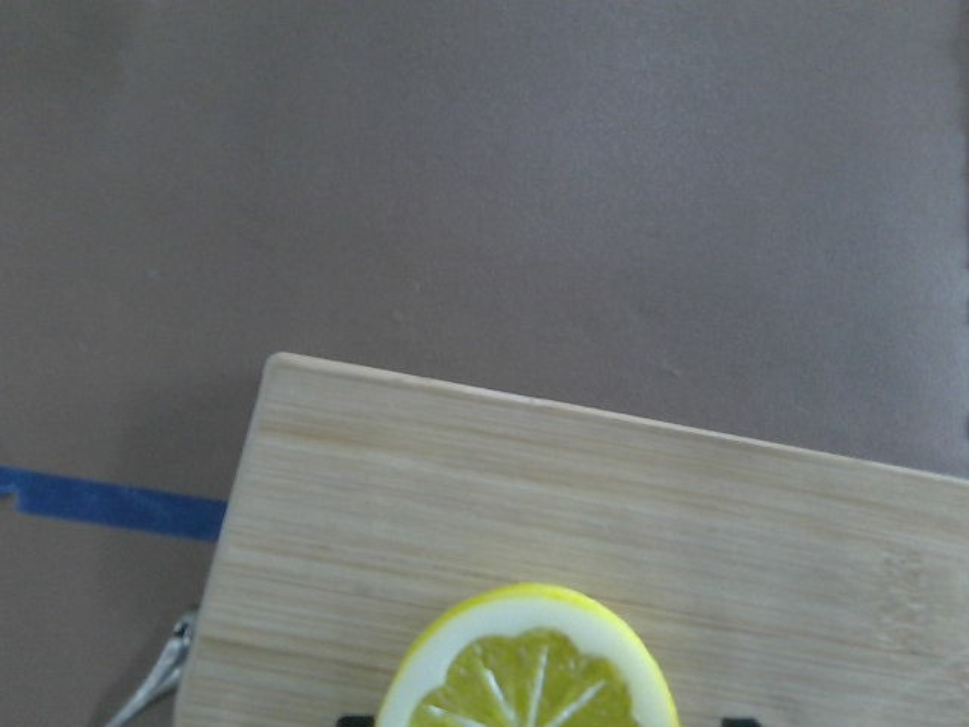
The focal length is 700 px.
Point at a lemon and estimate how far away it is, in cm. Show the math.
Pixel: (530, 673)
Endpoints: (406, 655), (651, 655)
Apparent size = 651 - 406 = 245 px
Physical size ≈ 4.8 cm
Distance = focal length · physical size / apparent size = 700 · 4.8 / 245 = 13.7 cm
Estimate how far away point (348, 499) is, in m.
0.160
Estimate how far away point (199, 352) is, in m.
0.185
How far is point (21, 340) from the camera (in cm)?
18.3
